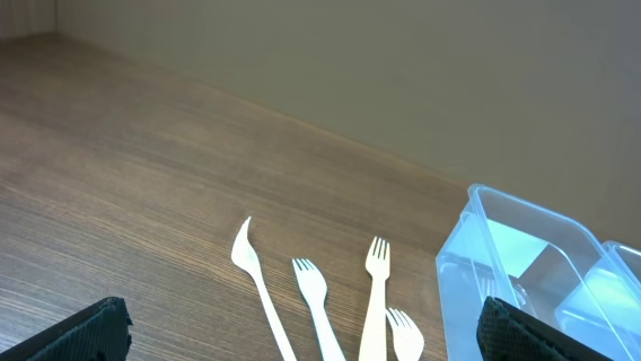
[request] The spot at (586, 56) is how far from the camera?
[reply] Roughly 51.4 cm.
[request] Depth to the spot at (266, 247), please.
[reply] Roughly 35.2 cm.
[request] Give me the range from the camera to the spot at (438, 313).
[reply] Roughly 35.5 cm.
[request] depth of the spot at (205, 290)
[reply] Roughly 28.9 cm.
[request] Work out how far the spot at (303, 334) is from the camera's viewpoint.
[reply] Roughly 28.5 cm.
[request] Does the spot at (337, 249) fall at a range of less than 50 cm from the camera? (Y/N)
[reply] Y.
